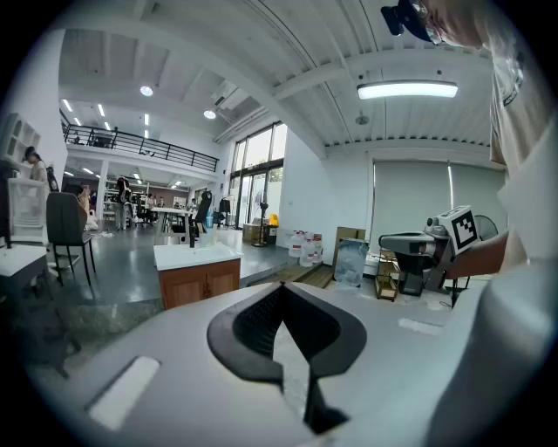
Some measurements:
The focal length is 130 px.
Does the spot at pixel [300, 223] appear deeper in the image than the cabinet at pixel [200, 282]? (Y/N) Y
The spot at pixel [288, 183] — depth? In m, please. The camera is 3.700 metres from the spot at pixel [288, 183].
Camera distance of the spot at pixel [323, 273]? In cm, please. 240.6 centimetres, roughly.
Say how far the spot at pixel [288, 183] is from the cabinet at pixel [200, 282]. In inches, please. My estimate is 133.0 inches.
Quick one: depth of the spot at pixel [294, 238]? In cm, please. Close to 271.2 centimetres.
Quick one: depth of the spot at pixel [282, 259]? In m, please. 2.466 metres or so.
